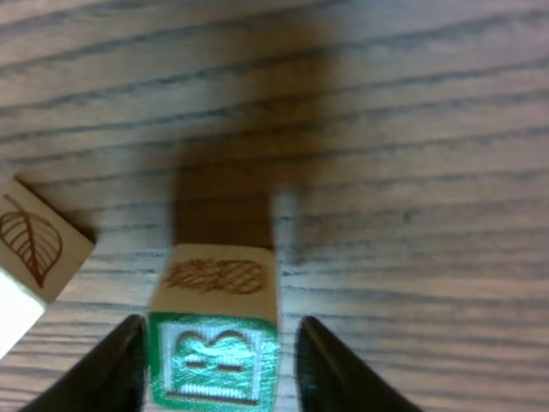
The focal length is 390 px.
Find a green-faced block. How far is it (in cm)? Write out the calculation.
Pixel: (213, 340)
Edge pixels: (148, 328), (276, 328)
Size in pixels = 276 − 148 = 128 px
Real size ≈ 2.7 cm
Depth = focal length × real size ÷ size in pixels = 390 × 2.7 ÷ 128 = 8.2 cm
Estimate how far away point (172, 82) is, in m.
0.095
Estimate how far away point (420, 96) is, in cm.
9.0
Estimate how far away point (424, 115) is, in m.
0.091
